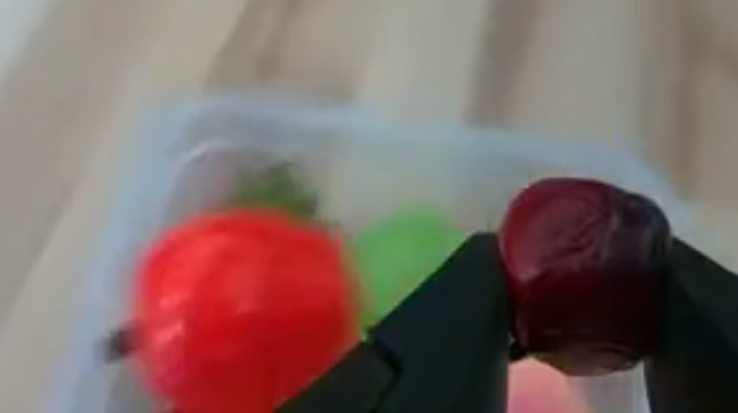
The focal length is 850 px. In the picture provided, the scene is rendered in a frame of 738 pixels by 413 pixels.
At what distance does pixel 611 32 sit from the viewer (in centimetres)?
37.3

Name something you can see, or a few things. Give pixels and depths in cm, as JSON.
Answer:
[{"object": "dark red berry", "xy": [584, 273], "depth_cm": 9.4}]

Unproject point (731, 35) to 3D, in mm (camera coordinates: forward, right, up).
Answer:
(376, 171, 80)

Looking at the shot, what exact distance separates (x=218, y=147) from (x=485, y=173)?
0.104 meters

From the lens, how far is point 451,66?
360 millimetres

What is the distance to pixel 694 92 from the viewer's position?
14.21 inches

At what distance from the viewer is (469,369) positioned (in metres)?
0.071

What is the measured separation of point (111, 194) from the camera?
32.7cm

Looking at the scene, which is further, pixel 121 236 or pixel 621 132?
pixel 621 132

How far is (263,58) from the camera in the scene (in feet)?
1.171

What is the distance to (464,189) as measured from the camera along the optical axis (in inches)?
13.19

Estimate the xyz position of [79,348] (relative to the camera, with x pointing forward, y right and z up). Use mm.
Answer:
(303, -94, -46)

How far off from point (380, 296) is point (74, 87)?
0.162 m

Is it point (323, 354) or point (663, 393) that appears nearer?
point (663, 393)

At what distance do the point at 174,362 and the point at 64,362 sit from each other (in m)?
0.098

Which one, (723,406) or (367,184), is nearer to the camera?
(723,406)

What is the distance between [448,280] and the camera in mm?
91

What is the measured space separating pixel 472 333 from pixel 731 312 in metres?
0.025
